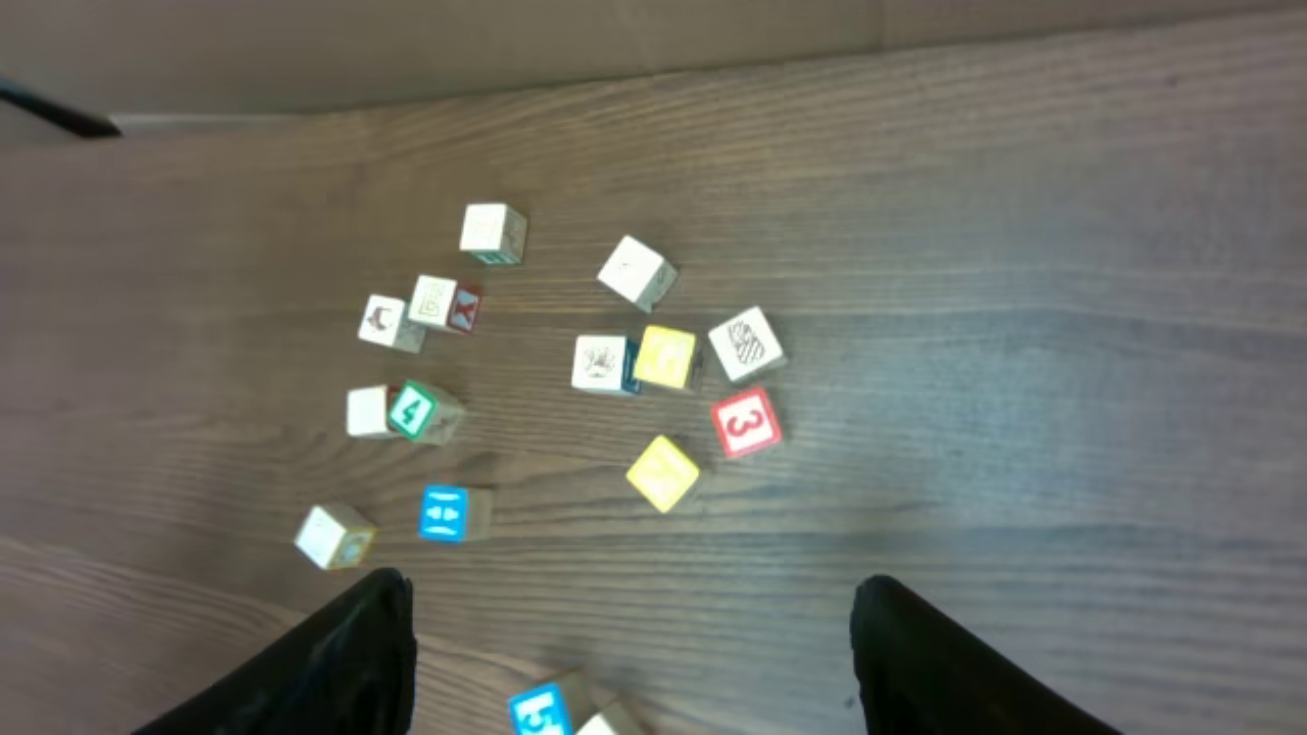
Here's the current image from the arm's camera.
> What gripper opening do I need for the bright blue printed cube at (x=456, y=507)? Answer in a sentence.
I'd estimate 1.5 inches.
> Do you know how wide the white cube at (x=638, y=274) is? Tell me briefly.
Around 1.5 inches across.
> distance from camera to the bright blue printed cube at (x=456, y=507)? Tell me briefly.
Estimated at 15.3 inches.
> Is the yellow cube at (x=664, y=472)'s width bigger than 2 inches? Yes or no?
no
> how far apart the bright blue printed cube at (x=456, y=507) and the yellow cube at (x=664, y=472)
Answer in a sentence.
The distance is about 5.1 inches.
